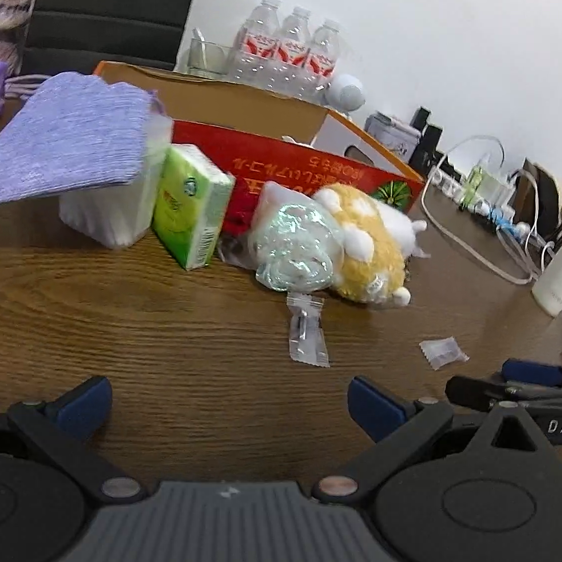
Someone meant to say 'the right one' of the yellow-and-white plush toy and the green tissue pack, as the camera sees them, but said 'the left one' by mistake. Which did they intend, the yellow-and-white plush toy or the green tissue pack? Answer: the yellow-and-white plush toy
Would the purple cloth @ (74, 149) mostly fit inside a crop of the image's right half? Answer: no
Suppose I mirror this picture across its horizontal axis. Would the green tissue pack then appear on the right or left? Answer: left
